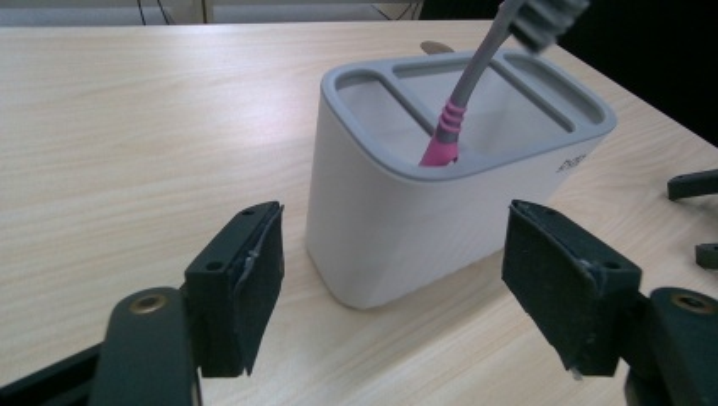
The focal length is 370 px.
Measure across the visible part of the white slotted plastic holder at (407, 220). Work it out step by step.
Physical span: about 16.5 cm
Edges: (308, 206), (593, 93)
Span in pixels = sqrt((593 - 308)^2 + (206 - 93)^2) = 307 px
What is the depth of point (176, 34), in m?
0.369
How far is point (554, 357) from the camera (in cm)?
21.7
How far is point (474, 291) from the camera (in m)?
0.236
